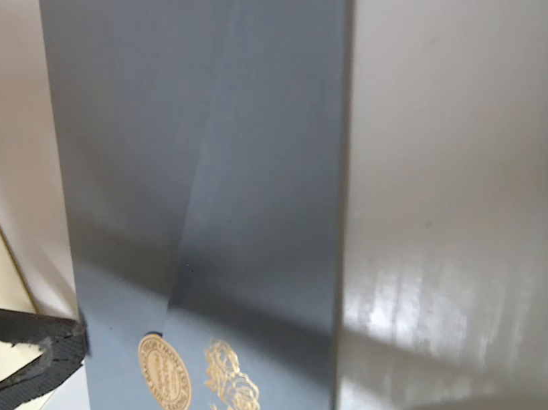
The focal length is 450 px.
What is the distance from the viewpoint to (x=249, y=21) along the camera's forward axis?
9.5 centimetres

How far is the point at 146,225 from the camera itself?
127 millimetres

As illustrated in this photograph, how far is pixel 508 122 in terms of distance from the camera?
0.244 ft

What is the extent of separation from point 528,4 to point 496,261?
0.04m

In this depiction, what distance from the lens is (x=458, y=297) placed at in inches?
3.30

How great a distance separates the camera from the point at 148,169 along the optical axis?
121 mm

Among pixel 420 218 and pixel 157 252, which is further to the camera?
pixel 157 252

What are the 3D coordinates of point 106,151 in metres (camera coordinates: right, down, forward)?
(-0.051, -0.015, 0.130)

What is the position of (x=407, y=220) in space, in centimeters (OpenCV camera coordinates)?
(2.3, 0.3, 8.6)

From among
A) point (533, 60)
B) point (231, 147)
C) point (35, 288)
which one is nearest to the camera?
point (533, 60)

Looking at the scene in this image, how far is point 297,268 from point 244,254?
15 millimetres

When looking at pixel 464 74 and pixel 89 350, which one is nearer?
pixel 464 74

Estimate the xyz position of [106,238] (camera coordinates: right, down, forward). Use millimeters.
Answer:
(-55, 11, 140)

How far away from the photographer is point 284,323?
0.348 ft

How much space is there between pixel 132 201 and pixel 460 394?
9.3cm

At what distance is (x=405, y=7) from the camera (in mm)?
79

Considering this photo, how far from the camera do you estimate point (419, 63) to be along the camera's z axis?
3.13 inches

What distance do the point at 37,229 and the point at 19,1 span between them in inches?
3.01

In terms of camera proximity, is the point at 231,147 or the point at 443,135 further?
the point at 231,147

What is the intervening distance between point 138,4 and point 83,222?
7.0 centimetres

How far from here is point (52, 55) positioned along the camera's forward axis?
13.6 cm

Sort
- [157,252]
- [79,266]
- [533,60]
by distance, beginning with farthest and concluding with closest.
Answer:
[79,266] > [157,252] > [533,60]

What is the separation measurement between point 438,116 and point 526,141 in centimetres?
1.3
